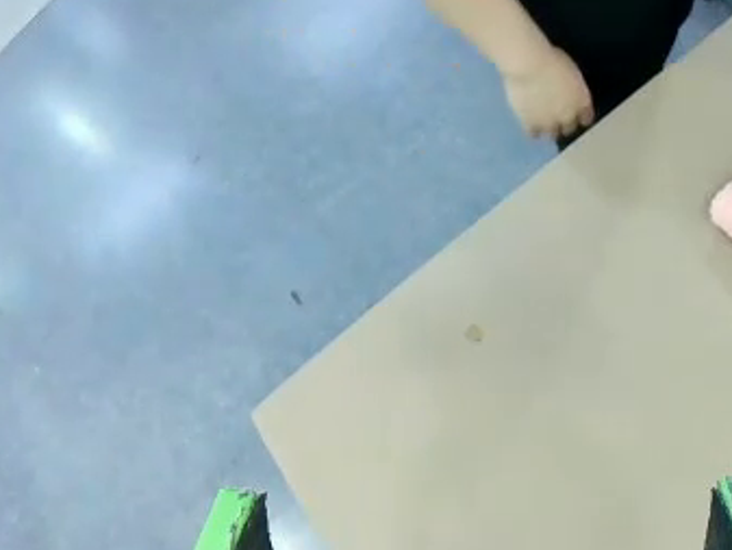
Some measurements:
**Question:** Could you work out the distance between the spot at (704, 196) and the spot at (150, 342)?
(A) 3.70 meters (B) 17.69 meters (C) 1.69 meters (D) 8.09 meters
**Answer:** (C) 1.69 meters

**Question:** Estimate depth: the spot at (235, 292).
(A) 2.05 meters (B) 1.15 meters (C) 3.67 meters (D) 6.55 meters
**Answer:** (A) 2.05 meters

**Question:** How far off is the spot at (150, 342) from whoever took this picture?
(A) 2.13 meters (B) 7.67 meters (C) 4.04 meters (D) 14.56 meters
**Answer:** (A) 2.13 meters

